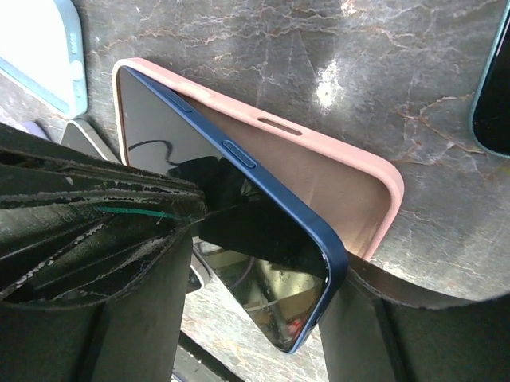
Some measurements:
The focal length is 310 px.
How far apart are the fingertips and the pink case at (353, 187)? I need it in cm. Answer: roughly 5.3 centimeters
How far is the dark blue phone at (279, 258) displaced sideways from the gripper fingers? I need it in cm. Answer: 1.0 centimeters to the right
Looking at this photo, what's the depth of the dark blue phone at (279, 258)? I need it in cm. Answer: roughly 10.5 centimeters
